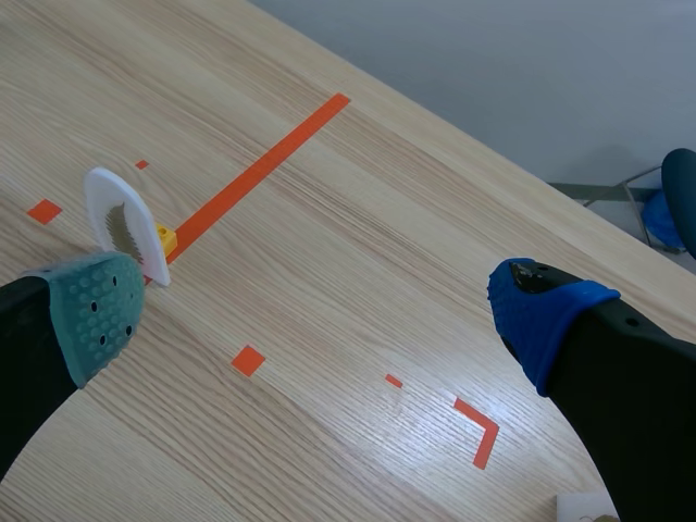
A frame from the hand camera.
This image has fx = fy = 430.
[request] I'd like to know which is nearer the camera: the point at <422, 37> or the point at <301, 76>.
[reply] In the depth comparison of the point at <422, 37> and the point at <301, 76>, the closer one is the point at <301, 76>.
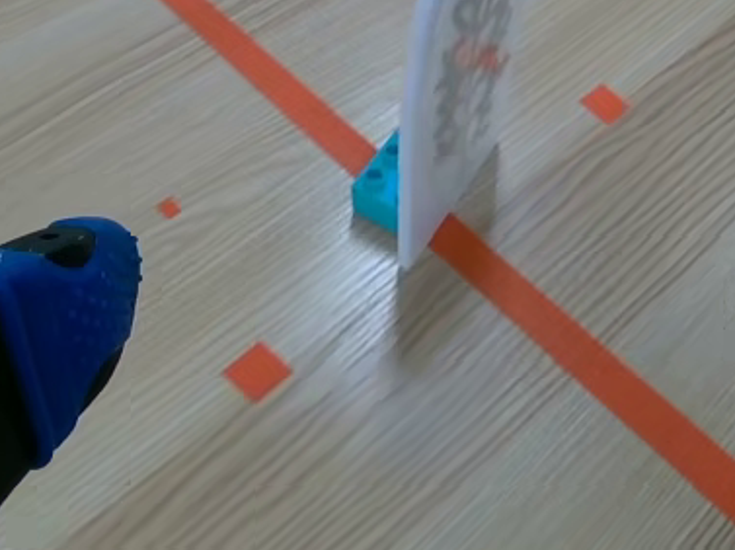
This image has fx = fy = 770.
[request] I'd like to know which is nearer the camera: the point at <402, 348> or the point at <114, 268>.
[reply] In the depth comparison of the point at <402, 348> and the point at <114, 268>, the closer one is the point at <114, 268>.
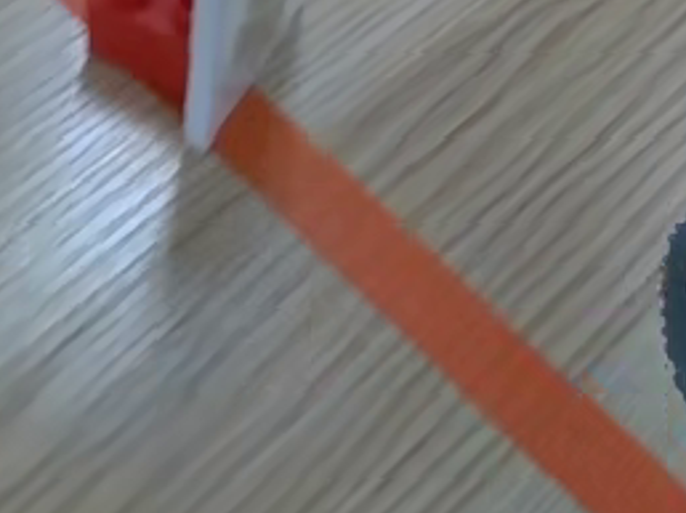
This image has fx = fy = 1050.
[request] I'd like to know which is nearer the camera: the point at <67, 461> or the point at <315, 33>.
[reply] In the depth comparison of the point at <67, 461> and the point at <315, 33>, the closer one is the point at <67, 461>.
